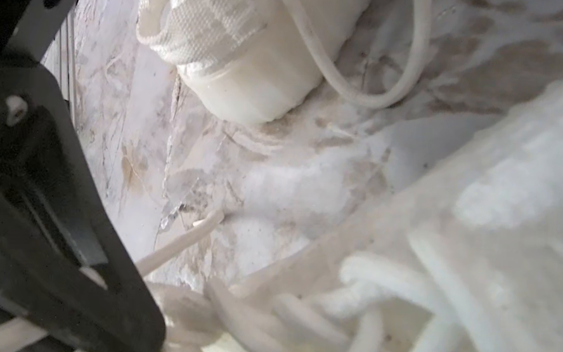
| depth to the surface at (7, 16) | 0.09 m |
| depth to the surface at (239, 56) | 0.16 m |
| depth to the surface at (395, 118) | 0.16 m |
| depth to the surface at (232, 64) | 0.16 m |
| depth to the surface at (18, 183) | 0.10 m |
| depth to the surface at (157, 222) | 0.26 m |
